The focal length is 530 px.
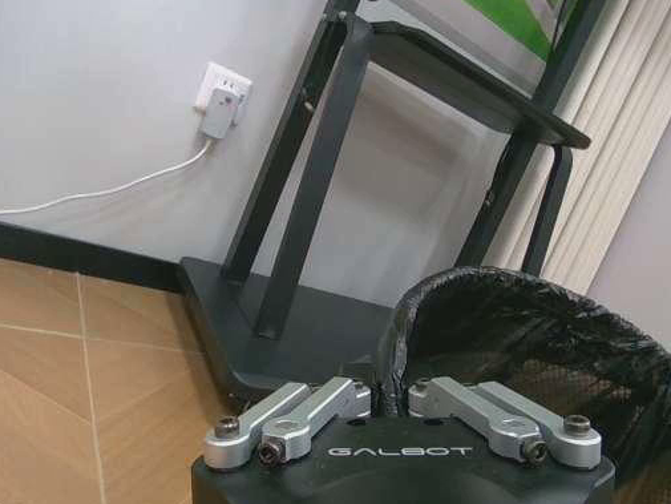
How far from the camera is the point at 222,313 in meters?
0.810

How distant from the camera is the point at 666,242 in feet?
4.232

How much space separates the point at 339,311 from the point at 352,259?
0.588 ft

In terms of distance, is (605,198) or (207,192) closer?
(207,192)

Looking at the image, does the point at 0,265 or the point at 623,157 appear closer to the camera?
the point at 0,265

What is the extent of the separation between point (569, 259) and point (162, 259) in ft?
3.222

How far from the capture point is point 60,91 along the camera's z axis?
843 mm

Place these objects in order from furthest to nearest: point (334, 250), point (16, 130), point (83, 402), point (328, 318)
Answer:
point (334, 250)
point (328, 318)
point (16, 130)
point (83, 402)

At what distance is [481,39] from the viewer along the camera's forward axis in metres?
1.149

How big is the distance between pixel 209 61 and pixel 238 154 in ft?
0.568

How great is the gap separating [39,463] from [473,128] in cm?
106.7

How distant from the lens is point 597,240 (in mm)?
1344

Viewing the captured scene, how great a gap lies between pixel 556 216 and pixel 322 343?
1.797 ft

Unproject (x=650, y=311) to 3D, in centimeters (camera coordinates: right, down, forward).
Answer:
(79.5, 15.1, 128.4)

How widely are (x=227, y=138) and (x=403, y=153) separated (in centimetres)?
39.7

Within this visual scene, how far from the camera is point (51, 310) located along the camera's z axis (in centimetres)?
79.1

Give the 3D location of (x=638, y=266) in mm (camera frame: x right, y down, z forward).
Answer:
(793, 38, 1332)

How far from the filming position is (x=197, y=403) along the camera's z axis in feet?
2.350

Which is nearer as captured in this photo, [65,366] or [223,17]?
[65,366]

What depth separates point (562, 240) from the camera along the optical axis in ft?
4.222

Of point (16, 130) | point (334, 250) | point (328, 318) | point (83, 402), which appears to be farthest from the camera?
point (334, 250)

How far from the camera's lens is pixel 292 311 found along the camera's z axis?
95.2cm

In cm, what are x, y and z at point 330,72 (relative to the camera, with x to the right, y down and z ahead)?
(-0.9, -30.7, 89.5)
